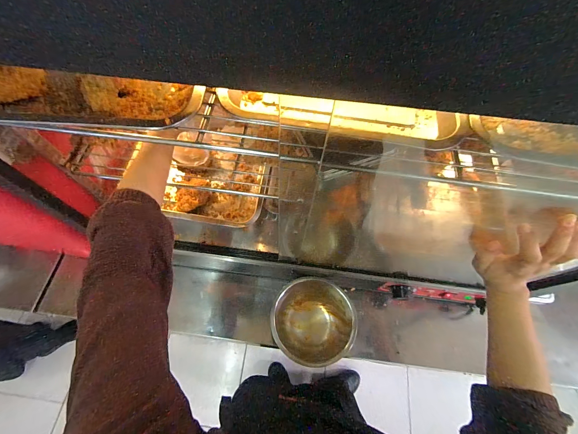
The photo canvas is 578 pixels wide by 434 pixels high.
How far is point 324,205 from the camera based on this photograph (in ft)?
1.935

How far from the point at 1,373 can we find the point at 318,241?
4.391ft

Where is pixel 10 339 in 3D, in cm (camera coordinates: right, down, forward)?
(-106.5, 47.0, 98.2)

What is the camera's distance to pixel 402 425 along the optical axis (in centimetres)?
115.0

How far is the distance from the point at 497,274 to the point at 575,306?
54.3cm

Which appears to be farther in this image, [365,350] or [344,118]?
[365,350]

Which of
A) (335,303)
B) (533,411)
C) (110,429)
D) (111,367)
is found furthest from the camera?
(335,303)

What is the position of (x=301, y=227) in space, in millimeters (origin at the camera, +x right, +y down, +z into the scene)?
(27, 25, 609)

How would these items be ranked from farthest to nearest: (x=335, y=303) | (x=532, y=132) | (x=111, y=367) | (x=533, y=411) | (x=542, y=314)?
(x=542, y=314) → (x=335, y=303) → (x=533, y=411) → (x=532, y=132) → (x=111, y=367)

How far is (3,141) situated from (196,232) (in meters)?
0.313

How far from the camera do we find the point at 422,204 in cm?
56.2

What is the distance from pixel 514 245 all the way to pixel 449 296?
309 mm

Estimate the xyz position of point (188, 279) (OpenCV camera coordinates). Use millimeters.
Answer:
(-239, 148, 619)

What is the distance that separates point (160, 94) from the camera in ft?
0.976

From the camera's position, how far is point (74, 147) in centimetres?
44.1

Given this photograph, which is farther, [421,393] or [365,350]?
[421,393]

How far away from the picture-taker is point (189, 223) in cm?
55.2

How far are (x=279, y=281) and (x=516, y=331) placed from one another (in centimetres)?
42.5

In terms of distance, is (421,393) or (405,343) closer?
(405,343)

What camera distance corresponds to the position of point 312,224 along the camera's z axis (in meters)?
0.605

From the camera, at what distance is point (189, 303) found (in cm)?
61.4

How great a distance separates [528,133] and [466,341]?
483 mm

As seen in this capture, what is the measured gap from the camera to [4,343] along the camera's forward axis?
95.8 centimetres
